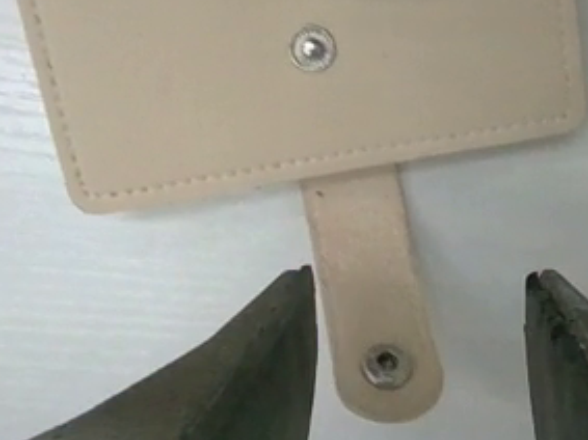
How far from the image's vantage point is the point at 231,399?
0.093m

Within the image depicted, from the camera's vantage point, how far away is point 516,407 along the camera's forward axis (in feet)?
0.681

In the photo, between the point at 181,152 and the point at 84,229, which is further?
the point at 84,229

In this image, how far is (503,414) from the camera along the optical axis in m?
0.208

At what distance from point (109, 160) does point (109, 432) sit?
10.7cm

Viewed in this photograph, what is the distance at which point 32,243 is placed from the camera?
0.209 m

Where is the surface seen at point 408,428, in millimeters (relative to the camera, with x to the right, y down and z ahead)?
(28, 49, 212)

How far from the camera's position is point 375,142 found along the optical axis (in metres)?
0.181

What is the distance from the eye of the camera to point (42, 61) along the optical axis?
18.1 centimetres

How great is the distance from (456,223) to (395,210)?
1.5cm

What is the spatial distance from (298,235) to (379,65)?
4.5 centimetres

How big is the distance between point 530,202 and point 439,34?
0.045 m

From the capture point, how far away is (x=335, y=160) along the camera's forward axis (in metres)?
0.183

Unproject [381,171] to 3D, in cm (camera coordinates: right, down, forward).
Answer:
(1.9, -1.1, 19.2)

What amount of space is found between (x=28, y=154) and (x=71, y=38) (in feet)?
0.115

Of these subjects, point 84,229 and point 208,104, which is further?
point 84,229

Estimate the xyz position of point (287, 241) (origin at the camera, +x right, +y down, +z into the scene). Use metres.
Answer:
(-0.001, 0.005, 0.202)

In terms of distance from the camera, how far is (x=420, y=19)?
0.173 m

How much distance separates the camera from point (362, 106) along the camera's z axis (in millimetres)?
179

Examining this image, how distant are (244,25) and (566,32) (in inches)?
2.48

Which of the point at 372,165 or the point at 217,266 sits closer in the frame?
the point at 372,165
